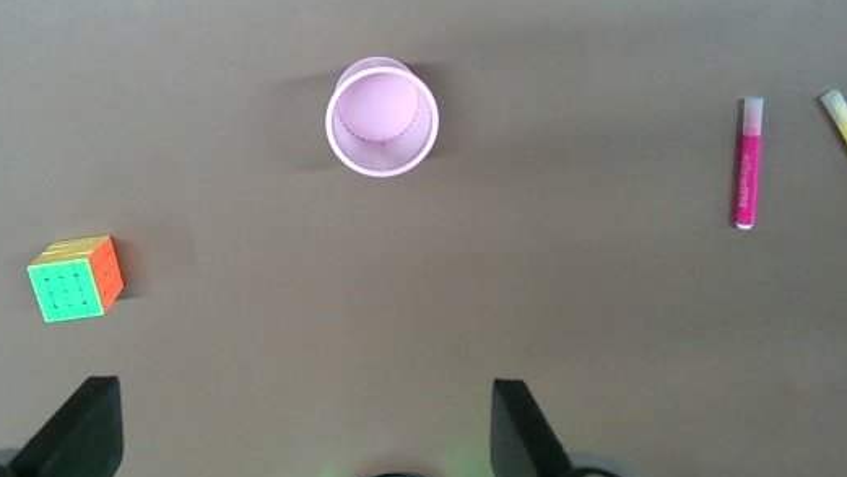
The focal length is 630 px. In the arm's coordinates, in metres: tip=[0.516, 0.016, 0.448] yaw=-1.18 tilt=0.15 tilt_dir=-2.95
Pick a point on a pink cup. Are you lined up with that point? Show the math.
Pink cup: pixel (382, 113)
Spot straight below the gripper: (346, 153)
Offset right in the picture ≈ 0.032 m
Offset up in the picture ≈ 0.023 m
Picture right, in the arm's axes = (cos(yaw), sin(yaw)) = (cos(-1.18), sin(-1.18)) = (0.381, -0.925)
Picture up, in the arm's axes = (-sin(yaw), cos(yaw)) = (0.925, 0.381)
Move = offset right × picture right + offset up × picture up = 0.032 × (0.381, -0.925) + 0.023 × (0.925, 0.381) = (0.033, -0.021) m
Target = tip + move = (0.516, 0.016) + (0.033, -0.021) = (0.549, -0.005) m
Distance to move = √(0.033² + (-0.021)²) = 0.039 m
Lined up (within 0.02 m)? 0.039 ≥ 0.02, so no
